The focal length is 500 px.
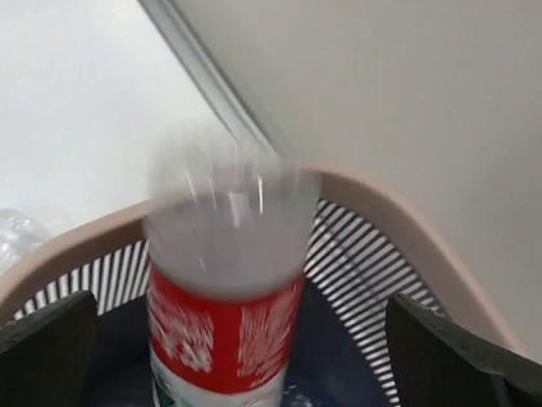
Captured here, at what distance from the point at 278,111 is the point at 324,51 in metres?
0.117

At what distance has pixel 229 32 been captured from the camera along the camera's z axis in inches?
26.51

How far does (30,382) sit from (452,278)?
0.746ft

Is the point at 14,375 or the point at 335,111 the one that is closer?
the point at 14,375

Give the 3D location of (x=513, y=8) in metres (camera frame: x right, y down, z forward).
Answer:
(0.181, -0.146, 0.390)

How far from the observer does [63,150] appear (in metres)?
0.559

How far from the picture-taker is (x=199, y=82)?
68.4cm

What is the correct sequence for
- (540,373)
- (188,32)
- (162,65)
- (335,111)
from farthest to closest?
(188,32)
(162,65)
(335,111)
(540,373)

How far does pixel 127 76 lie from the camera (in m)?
0.644

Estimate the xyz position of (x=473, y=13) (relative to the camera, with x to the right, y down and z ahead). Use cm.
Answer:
(16.2, -15.2, 41.5)

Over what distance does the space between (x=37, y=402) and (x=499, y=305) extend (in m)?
0.472

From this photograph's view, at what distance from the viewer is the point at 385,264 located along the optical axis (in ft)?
0.997

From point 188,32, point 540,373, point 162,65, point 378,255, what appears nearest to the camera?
point 540,373

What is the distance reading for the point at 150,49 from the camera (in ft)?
2.232

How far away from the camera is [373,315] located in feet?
1.070

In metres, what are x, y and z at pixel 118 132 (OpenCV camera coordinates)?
(-0.181, -0.084, 0.598)

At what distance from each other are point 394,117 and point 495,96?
0.108 meters

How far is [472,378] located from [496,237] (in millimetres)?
415

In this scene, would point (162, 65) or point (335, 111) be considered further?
point (162, 65)

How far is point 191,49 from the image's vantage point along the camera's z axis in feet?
2.326

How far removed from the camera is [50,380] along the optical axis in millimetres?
114

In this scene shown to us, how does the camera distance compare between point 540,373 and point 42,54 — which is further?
point 42,54

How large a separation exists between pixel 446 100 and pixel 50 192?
0.405 m
